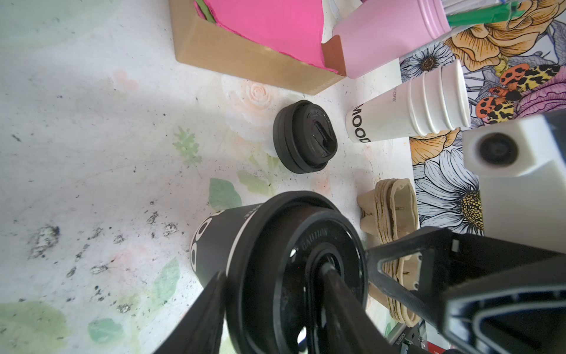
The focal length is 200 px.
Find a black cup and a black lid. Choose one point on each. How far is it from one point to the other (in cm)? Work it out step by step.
Black cup: at (266, 241), depth: about 8.8 cm
Black lid: at (305, 142), depth: about 23.0 cm
Difference in the image plane: about 7.2 cm
Depth difference = 23.0 - 8.8 = 14.2 cm
Total distance = sqrt(difference in the image plane^2 + depth difference^2) = sqrt(7.2^2 + 14.2^2) = 15.9 cm
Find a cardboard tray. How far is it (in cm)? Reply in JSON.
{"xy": [209, 48], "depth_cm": 17.3}
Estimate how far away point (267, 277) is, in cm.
7.9
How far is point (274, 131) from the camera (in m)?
0.251
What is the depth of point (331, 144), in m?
0.269
